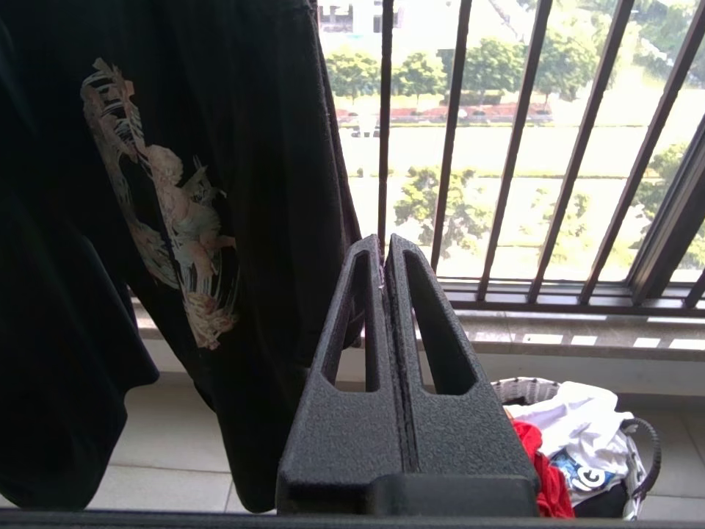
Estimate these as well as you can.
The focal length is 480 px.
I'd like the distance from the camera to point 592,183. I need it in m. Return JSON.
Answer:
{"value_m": 1.003}
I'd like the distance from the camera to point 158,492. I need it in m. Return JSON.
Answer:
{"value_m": 1.165}
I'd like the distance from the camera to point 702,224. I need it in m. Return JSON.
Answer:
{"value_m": 1.073}
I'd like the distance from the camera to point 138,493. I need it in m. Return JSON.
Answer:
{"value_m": 1.164}
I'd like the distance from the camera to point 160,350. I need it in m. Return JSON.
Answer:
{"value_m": 1.250}
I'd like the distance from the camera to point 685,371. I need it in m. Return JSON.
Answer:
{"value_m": 1.187}
